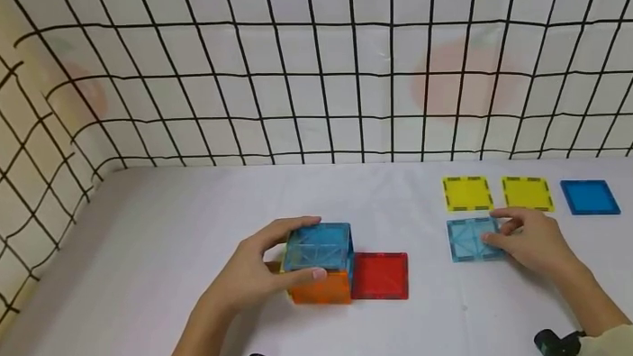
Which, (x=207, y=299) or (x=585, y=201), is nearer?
(x=207, y=299)

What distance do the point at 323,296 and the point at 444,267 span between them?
171 millimetres

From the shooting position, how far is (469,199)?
668 mm

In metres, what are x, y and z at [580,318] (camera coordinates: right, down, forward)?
(0.295, 0.177, 0.453)

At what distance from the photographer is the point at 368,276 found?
1.973 ft

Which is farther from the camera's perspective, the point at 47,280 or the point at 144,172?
the point at 144,172

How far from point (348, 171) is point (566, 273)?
391 millimetres

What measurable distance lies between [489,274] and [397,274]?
12.7 centimetres

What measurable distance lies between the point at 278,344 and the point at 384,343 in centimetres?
12.7

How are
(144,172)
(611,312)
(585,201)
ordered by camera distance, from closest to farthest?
(611,312) < (585,201) < (144,172)

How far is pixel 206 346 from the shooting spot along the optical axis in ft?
1.602

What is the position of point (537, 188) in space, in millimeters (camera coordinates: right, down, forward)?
(358, 21, 661)

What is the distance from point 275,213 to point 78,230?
0.285 metres

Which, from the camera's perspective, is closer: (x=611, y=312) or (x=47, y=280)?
(x=611, y=312)

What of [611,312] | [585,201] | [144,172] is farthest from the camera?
[144,172]

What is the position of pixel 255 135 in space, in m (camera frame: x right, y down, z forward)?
(-0.099, -0.079, 0.755)

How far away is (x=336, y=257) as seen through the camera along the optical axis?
539mm

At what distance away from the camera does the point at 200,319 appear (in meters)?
0.495

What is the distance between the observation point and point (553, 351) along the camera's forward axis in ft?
1.544

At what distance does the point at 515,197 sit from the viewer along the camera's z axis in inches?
25.94

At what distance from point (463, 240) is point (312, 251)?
0.742ft

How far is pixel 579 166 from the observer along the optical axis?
68.0cm

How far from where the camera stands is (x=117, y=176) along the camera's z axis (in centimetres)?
80.4
